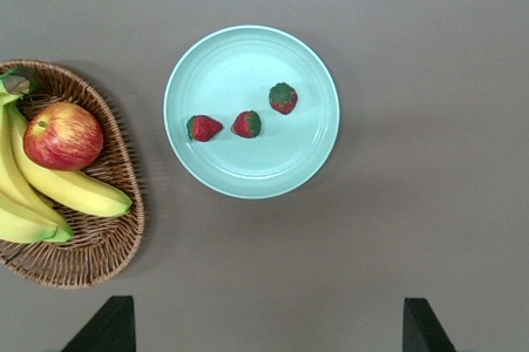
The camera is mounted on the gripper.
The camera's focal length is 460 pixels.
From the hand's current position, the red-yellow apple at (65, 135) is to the left.
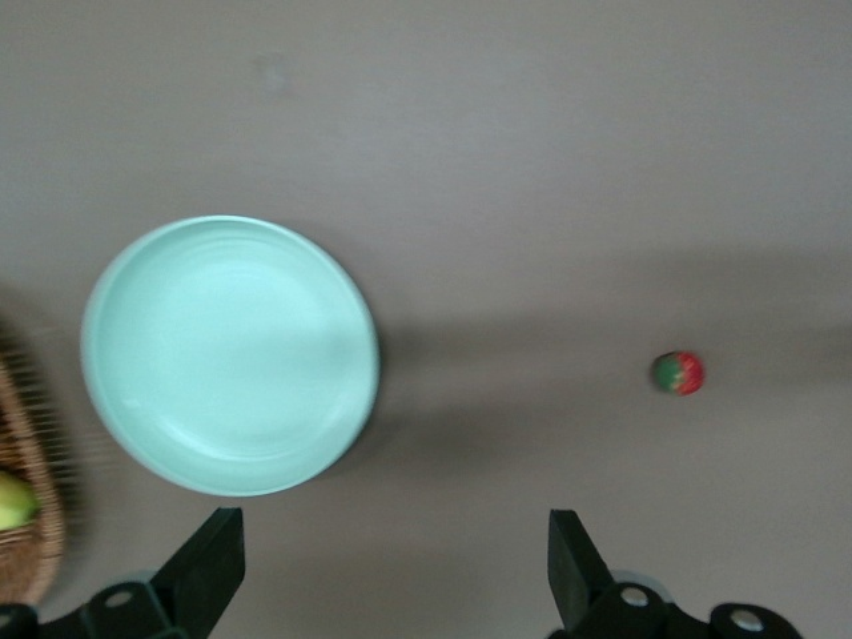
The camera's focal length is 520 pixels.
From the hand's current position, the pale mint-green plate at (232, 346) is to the left.
